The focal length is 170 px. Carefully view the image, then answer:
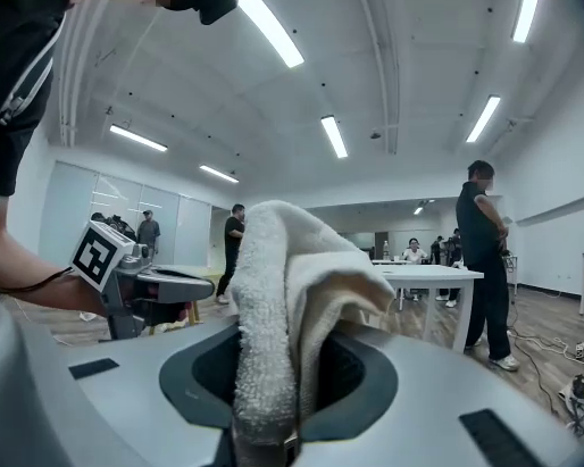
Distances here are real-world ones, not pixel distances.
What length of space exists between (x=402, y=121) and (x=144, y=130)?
5.668 metres

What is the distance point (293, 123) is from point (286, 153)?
1233 millimetres

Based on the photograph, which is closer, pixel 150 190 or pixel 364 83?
pixel 364 83

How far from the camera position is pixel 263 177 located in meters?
5.586

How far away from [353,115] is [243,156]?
319.9 cm

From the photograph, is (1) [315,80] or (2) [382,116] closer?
(1) [315,80]

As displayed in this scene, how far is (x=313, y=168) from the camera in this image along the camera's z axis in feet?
15.794

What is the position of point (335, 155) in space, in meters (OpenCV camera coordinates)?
(1.230, -2.154, 4.441)

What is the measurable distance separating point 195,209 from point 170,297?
5.339 m

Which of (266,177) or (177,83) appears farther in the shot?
(266,177)

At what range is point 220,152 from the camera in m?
4.359

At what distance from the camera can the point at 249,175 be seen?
5715 mm

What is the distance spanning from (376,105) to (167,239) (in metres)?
5.721

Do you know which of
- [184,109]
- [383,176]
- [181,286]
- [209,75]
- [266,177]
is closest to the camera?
[181,286]

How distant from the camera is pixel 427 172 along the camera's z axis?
346.9cm

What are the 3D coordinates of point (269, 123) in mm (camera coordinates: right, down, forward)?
(-462, -2447, 3379)

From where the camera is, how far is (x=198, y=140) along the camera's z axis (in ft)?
12.048

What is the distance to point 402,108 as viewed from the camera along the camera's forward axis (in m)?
2.410

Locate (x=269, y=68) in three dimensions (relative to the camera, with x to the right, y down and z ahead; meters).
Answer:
(-0.301, -2.591, 2.043)

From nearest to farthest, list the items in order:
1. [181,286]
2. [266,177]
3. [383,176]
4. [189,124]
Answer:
[181,286]
[189,124]
[383,176]
[266,177]

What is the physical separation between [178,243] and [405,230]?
722.0cm

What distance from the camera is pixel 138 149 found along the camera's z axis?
3.032 metres

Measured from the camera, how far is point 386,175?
3.931 m
